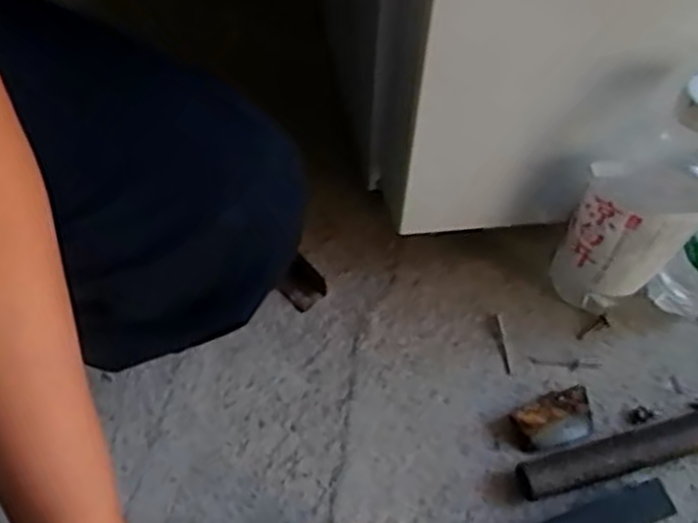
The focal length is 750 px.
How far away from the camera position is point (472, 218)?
0.582 m

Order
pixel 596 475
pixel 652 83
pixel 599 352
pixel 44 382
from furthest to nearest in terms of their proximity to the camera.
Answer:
pixel 599 352 > pixel 596 475 > pixel 652 83 > pixel 44 382

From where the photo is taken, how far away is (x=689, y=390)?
57.9 centimetres

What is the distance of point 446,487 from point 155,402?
226 mm

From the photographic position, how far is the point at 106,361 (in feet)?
1.325

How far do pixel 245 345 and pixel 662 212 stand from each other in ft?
1.041

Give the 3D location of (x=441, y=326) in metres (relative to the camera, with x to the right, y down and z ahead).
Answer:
(0.073, 0.052, 0.606)

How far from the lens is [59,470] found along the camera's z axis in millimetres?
330

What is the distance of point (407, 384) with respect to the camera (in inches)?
22.73

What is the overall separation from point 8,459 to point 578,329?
433 mm

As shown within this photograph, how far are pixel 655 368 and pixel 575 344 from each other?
60 mm

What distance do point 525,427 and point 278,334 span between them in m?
0.200

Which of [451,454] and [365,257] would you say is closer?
[451,454]

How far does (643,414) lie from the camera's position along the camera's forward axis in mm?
563

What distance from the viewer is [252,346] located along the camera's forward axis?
598 mm

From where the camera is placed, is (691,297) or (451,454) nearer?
(451,454)

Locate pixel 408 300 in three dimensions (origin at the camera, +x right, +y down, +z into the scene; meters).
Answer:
(0.048, 0.032, 0.616)

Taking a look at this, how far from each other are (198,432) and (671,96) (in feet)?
1.291

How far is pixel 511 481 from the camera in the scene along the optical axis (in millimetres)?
541

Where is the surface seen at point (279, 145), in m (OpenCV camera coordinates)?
(-0.039, -0.065, 0.422)

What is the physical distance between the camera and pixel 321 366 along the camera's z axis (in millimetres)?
586

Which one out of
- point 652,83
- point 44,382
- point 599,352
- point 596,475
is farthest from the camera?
point 599,352
